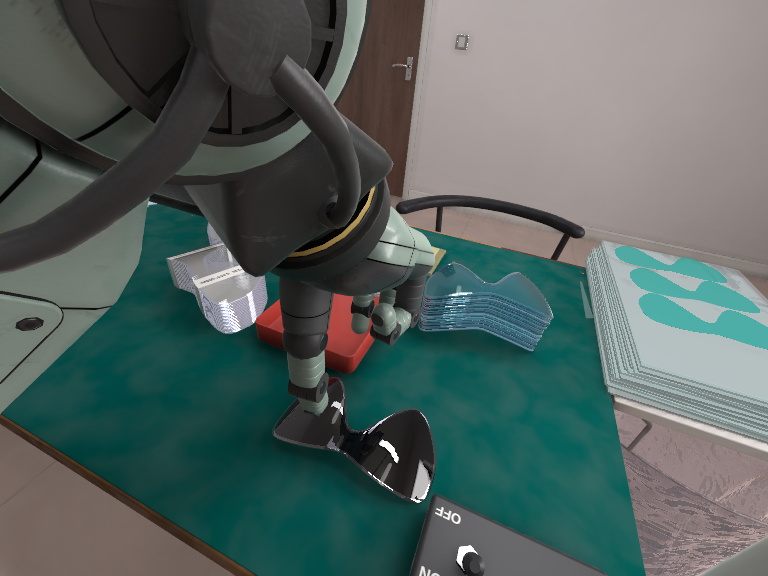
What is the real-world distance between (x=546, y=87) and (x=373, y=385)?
106.24 inches

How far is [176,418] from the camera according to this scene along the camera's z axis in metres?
0.316

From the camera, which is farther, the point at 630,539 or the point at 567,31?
the point at 567,31

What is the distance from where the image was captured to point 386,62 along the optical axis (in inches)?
103.32

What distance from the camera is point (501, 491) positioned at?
0.285 metres

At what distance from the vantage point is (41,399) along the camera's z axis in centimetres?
32.0

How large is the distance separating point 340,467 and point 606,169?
2.860m

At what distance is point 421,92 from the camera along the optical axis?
263.1 cm

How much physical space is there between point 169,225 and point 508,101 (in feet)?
8.345

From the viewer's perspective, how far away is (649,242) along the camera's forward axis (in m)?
2.524

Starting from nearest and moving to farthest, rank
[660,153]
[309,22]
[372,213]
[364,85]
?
[309,22] < [372,213] < [660,153] < [364,85]

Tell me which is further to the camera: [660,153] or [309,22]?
[660,153]

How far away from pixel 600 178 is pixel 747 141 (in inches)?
30.19

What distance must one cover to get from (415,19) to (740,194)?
8.159ft

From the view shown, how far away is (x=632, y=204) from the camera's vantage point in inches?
96.84

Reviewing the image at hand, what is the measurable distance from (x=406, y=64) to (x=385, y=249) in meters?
2.967

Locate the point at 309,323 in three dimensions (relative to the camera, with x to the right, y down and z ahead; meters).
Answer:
(-0.045, 0.021, 0.204)

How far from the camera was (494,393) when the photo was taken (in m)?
0.372

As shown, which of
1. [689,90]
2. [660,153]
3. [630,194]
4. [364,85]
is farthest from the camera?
[364,85]

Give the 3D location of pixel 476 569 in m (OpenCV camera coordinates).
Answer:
(0.052, 0.159, 0.191)

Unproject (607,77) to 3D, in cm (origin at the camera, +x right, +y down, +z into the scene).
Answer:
(143.9, -135.6, 217.4)

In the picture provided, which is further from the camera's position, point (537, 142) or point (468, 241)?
point (537, 142)

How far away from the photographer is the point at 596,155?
239.9 centimetres
